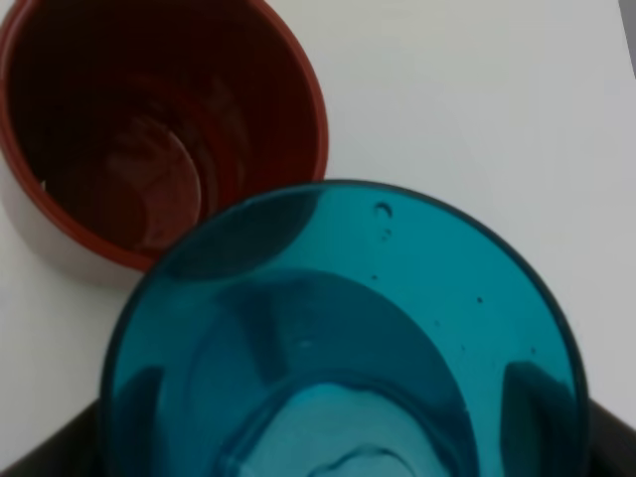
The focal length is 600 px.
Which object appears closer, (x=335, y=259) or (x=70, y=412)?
(x=335, y=259)

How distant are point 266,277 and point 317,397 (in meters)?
0.044

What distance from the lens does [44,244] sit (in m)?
0.207

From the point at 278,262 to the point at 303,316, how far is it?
0.020 meters

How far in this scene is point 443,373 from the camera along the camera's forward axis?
0.463 ft

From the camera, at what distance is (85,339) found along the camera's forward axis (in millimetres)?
214

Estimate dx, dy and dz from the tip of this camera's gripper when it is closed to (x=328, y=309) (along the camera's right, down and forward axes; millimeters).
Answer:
(0, -13, 24)

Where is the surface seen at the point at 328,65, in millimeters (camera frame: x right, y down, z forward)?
(4, -77, 267)

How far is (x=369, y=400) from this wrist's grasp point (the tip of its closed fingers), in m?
0.042

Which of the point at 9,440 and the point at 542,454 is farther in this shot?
the point at 9,440

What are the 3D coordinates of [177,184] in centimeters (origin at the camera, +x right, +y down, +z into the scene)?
(-5.5, -2.1, 23.4)

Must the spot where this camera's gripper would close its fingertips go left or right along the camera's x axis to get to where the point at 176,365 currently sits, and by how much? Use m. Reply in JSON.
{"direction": "left", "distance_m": 0.031}

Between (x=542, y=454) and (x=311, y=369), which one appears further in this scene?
(x=311, y=369)

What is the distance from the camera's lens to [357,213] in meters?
0.122

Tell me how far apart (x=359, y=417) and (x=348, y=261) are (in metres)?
0.050

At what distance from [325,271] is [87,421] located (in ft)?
0.195

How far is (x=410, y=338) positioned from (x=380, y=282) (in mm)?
17

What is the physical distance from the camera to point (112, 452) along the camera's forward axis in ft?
0.294

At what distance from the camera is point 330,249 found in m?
0.130

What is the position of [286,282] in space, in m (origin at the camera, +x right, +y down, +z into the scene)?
(-0.008, 0.010, 0.136)

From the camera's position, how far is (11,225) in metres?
0.203

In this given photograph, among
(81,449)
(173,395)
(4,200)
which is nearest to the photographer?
(81,449)

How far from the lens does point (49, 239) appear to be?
0.679ft

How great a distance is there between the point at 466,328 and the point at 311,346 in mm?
40

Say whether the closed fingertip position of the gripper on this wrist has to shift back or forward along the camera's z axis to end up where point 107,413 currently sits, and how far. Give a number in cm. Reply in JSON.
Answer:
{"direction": "back", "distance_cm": 2.5}

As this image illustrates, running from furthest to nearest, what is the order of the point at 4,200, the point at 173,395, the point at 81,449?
1. the point at 4,200
2. the point at 173,395
3. the point at 81,449

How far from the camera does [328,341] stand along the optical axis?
150 mm
